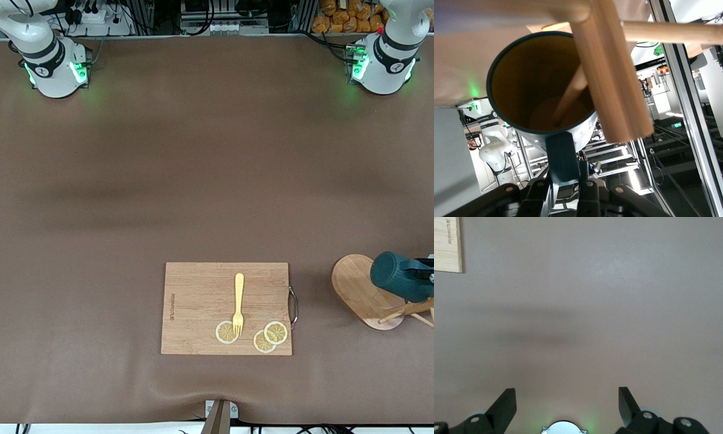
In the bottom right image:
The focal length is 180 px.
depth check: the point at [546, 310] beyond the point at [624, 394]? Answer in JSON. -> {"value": true}
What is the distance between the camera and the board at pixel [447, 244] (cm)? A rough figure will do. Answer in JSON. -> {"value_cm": 55}
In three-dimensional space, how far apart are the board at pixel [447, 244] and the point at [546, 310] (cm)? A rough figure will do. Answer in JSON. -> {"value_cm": 37}
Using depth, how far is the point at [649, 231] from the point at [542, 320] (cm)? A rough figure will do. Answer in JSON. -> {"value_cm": 45}
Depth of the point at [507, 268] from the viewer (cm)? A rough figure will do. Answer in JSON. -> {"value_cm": 58}
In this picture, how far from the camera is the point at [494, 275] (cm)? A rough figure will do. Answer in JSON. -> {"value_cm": 58}
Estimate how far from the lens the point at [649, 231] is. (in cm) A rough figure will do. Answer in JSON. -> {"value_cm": 54}
